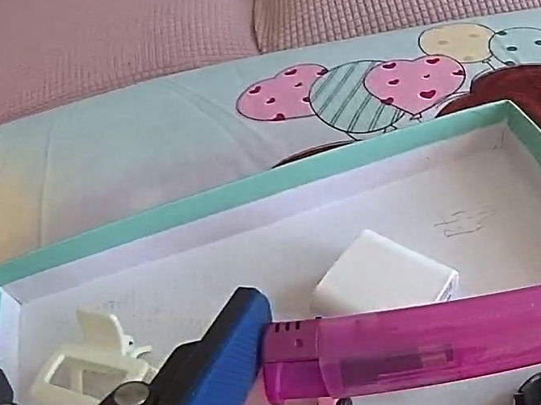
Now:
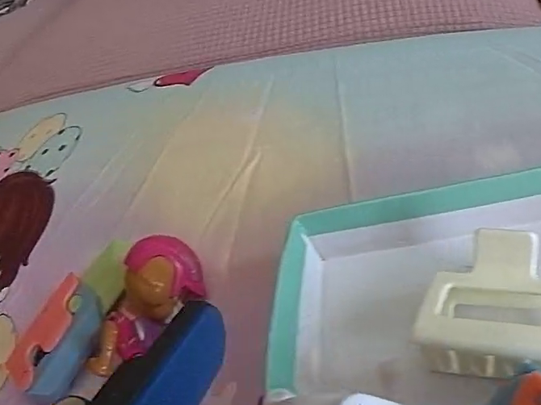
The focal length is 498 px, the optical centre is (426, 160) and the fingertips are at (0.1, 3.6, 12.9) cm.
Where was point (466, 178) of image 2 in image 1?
[104, 222]
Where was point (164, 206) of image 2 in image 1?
out of view
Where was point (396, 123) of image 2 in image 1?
[82, 176]
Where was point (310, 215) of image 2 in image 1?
out of view
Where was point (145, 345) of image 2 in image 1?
out of view
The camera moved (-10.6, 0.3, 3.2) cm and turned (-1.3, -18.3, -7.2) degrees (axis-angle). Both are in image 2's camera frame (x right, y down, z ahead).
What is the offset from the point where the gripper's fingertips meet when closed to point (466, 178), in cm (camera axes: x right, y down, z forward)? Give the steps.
In image 1: (104, 222)
Lens distortion: too large to triangulate
Estimated depth ~ 24.1 cm
Right of the camera = (x - centre x) * depth / focal length = (466 - 426) * 24.1 / 498 = 1.9 cm
Down from the camera = (y - centre y) * depth / focal length = (178 - 160) * 24.1 / 498 = 0.9 cm
Offset = (right, down, depth) - fingertips = (1.9, 0.9, 24.1) - (0.1, 3.6, 12.9) = (1.8, -2.7, 11.2) cm
Between the fingers? no
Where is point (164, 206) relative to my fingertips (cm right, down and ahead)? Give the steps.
In image 1: out of view, so can't triangulate
Estimated depth ~ 25.9 cm
Right of the camera ~ -15.2 cm
Down from the camera ~ 2.7 cm
Offset = (right, down, depth) - fingertips = (-15.2, 2.7, 25.9) - (0.1, 3.6, 12.9) = (-15.3, -0.9, 13.0) cm
Between the fingers? no
